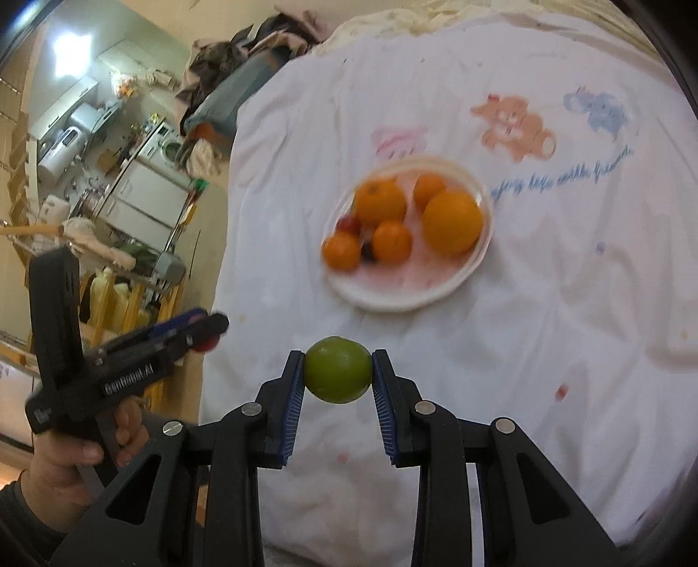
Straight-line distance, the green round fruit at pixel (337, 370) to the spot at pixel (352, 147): 37cm.
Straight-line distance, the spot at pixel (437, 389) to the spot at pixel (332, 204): 27cm.
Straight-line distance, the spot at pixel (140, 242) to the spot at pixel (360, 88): 231cm.
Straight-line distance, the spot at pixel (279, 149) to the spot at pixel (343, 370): 51cm.
